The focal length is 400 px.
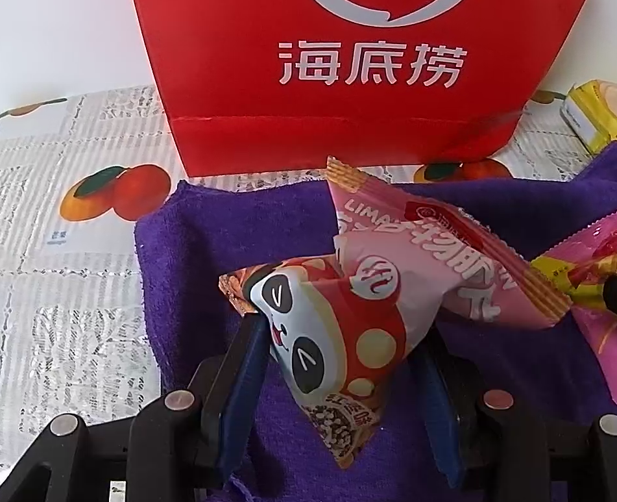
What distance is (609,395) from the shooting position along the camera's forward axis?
0.170m

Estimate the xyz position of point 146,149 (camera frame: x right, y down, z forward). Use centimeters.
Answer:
(-11.9, -7.2, 26.8)

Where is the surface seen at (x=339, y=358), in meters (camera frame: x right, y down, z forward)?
(0.007, 0.026, 0.092)

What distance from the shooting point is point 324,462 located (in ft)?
0.533

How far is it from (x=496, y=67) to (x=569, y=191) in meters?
0.095

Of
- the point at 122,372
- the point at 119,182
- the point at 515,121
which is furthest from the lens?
the point at 119,182

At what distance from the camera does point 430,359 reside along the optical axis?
3.51 inches

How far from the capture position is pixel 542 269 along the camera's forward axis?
0.206 meters

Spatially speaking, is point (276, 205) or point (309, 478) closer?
point (309, 478)

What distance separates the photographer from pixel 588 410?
0.168 m

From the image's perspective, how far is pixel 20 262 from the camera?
0.695 feet

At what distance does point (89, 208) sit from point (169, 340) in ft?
0.441

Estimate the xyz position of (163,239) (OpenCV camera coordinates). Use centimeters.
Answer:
(-7.0, -0.5, 18.5)

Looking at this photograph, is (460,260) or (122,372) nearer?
(460,260)

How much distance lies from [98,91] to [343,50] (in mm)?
245

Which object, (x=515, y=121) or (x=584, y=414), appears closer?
(x=584, y=414)

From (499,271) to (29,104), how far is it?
1.321 feet

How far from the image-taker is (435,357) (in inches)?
3.51

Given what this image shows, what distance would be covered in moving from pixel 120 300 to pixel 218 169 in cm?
10.3

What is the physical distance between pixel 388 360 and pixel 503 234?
16.3cm

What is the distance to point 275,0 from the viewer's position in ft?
0.476

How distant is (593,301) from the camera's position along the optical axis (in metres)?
0.178

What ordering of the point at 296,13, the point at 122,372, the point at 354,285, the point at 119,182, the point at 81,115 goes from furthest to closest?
the point at 81,115 → the point at 119,182 → the point at 122,372 → the point at 296,13 → the point at 354,285
